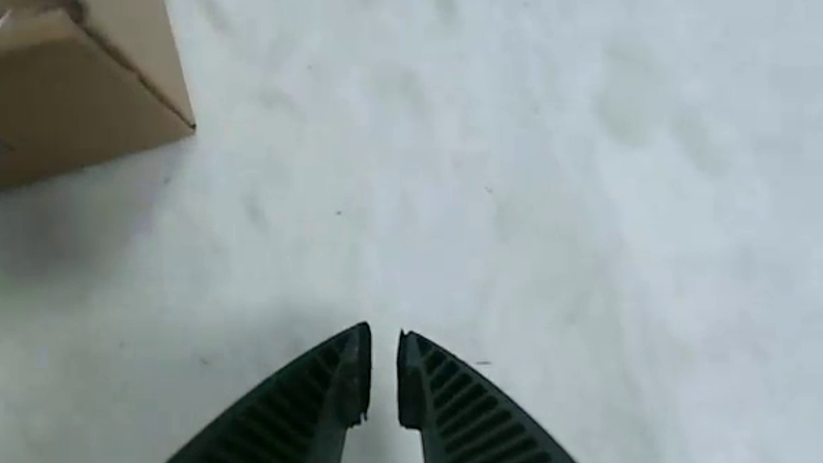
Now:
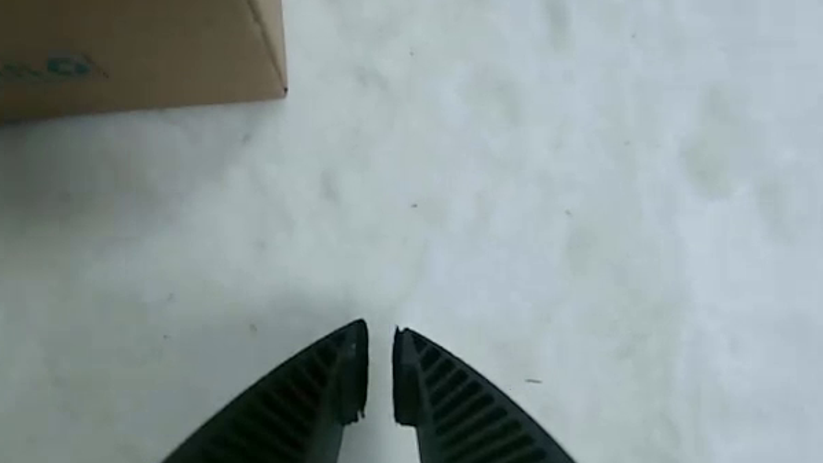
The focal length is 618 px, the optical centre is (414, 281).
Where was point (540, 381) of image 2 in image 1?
[490, 361]
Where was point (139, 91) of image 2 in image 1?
[50, 155]
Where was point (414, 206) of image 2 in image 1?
[338, 214]
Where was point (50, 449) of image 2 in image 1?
out of view
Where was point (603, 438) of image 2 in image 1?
[563, 407]
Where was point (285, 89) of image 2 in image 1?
[192, 126]
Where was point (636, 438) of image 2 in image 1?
[596, 401]
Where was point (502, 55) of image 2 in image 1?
[398, 49]
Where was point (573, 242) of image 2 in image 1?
[500, 218]
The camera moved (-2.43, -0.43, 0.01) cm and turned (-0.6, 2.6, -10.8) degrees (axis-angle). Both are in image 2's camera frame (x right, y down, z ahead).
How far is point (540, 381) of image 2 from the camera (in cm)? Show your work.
Same point in image 1: (490, 361)
Lens distortion: small
With the camera's turn undone = (490, 361) rotated by (0.6, -2.6, 10.8) degrees = (446, 364)
Shift in x = 446 - 540 = -94 px
Pixels from centre = 446 - 414 = 32 px
Depth = (focal length × move right - pixels from centre × move ahead) / shift = (618 × (-2.43) - 32 × 0.01) / (-94) = (-1501.74 - 0.32) / (-94) = -1502.06 / (-94) = 16.0 cm
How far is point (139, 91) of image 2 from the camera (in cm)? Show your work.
Same point in image 1: (50, 155)
Lens distortion: small
With the camera's turn undone = (50, 155) rotated by (0.6, -2.6, 10.8) degrees = (42, 74)
Shift in x = 42 - 139 = -97 px
Pixels from centre = 42 - 414 = -372 px
Depth = (focal length × move right - pixels from centre × move ahead) / shift = (618 × (-2.43) - (-372) × 0.01) / (-97) = (-1501.74 - (-3.72)) / (-97) = -1498.02 / (-97) = 15.4 cm
